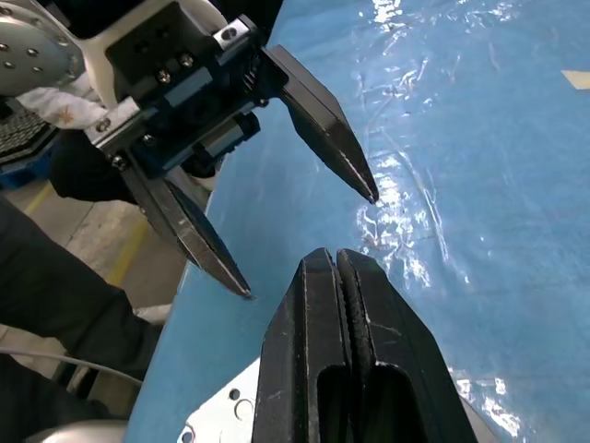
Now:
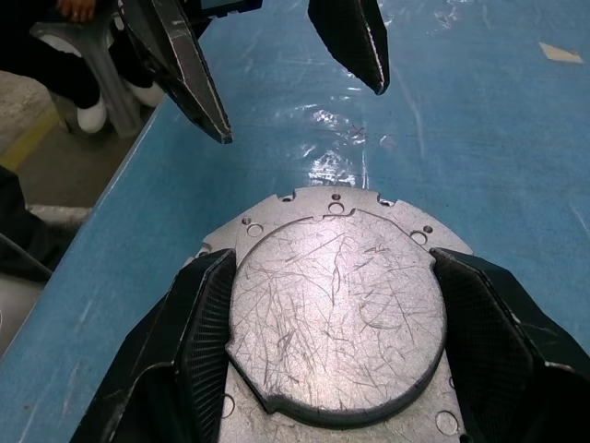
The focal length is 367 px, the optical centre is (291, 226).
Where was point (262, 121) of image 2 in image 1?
[281, 251]
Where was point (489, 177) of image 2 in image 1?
[524, 276]
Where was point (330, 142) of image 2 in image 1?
hidden
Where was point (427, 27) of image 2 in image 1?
[432, 91]
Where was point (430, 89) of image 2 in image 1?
[445, 169]
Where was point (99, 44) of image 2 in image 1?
hidden
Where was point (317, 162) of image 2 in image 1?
hidden
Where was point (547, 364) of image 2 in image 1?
on the gripper
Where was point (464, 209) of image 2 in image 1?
[498, 327]
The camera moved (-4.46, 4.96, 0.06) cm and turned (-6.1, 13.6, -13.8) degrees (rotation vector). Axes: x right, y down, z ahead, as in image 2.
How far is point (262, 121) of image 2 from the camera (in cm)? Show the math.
In image 1: (281, 251)
Lens distortion: small
With the camera's turn undone = (281, 251) rotated by (6.1, -13.6, 13.8) degrees = (191, 198)
Shift in y = 198 - 121 = 77 px
Pixels from centre = 198 - 226 = -28 px
Depth = (focal length * move down - pixels from centre * move ahead) / shift = (367 * 4.96 - (-28) * 0.06) / 77 = (1820.32 - (-1.68)) / 77 = 1822 / 77 = 23.7 cm
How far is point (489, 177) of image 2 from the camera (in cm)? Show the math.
In image 1: (524, 276)
Lens distortion: small
With the camera's turn undone = (524, 276) rotated by (6.1, -13.6, 13.8) degrees = (403, 272)
Shift in y = 272 - 177 = 95 px
Pixels from centre = 272 - 226 = 46 px
Depth = (focal length * move down - pixels from centre * move ahead) / shift = (367 * 4.96 - 46 * 0.06) / 95 = (1820.32 - 2.76) / 95 = 1817.56 / 95 = 19.1 cm
